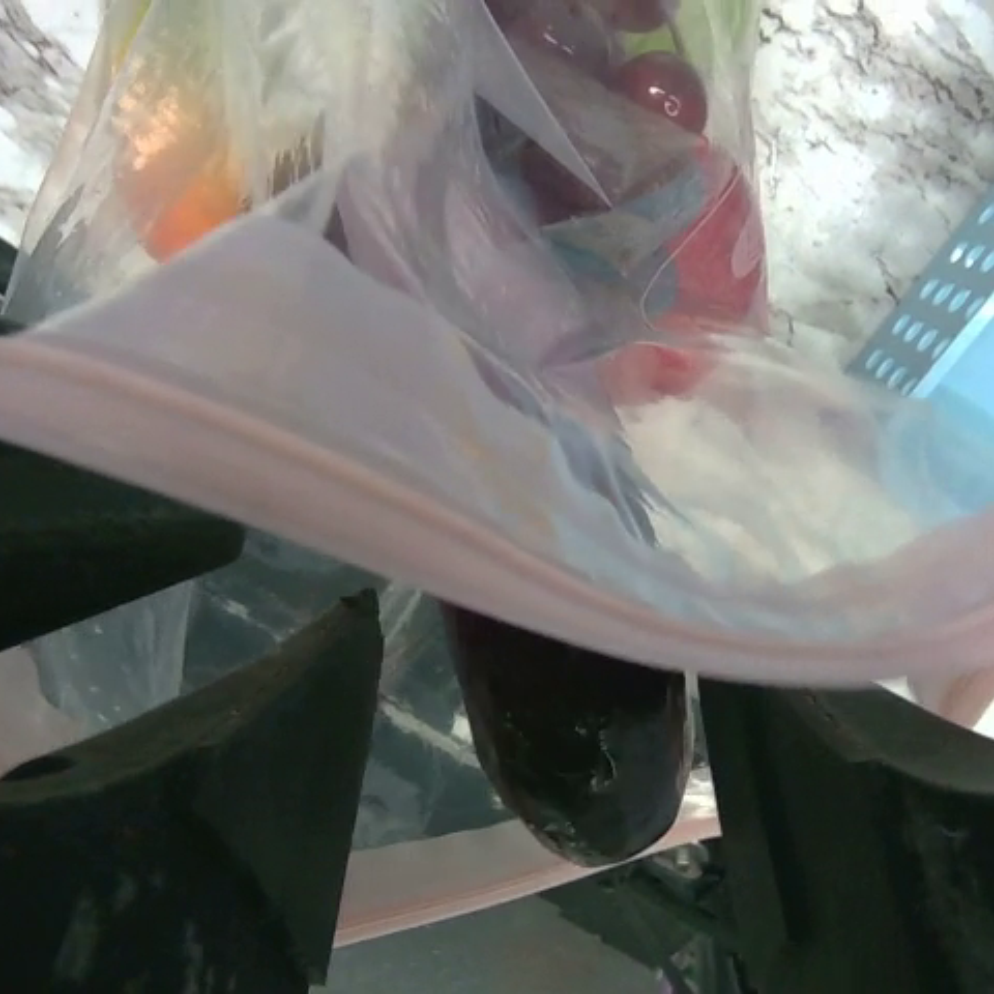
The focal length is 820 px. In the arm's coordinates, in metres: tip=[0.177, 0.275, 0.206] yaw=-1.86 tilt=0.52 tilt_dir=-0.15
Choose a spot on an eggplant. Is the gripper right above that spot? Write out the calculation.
Eggplant: at (578, 729)
Where the gripper would land: (542, 609)
Offset right in the image ≈ 0.007 m
Offset up in the image ≈ -0.014 m
Image right, in the arm's axes = (cos(yaw), sin(yaw)) = (cos(-1.86), sin(-1.86)) = (-0.285, -0.958)
Image up, in the arm's axes = (-sin(yaw), cos(yaw)) = (0.958, -0.285)
Move = offset right * image right + offset up * image up = 0.007 * (-0.285, -0.958) + (-0.014) * (0.958, -0.285) = (-0.015, -0.003) m
Goal = tip + move = (0.177, 0.275) + (-0.015, -0.003) = (0.162, 0.272) m
Length of the move = sqrt((-0.015)^2 + (-0.003)^2) = 0.015 m
Lined up (within 0.02 m)? 0.015 < 0.02, so yes
